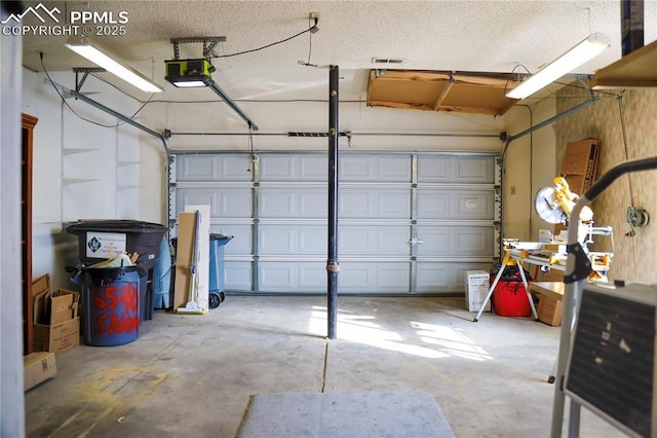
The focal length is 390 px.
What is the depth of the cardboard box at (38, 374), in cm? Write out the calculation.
Opposite edges: (32, 352), (32, 388)
True size ≈ 27.2 cm
Apparent size = 388 − 352 = 36 px
Depth = focal length × true size / apparent size = 390 × 27.2 / 36 = 294.7 cm
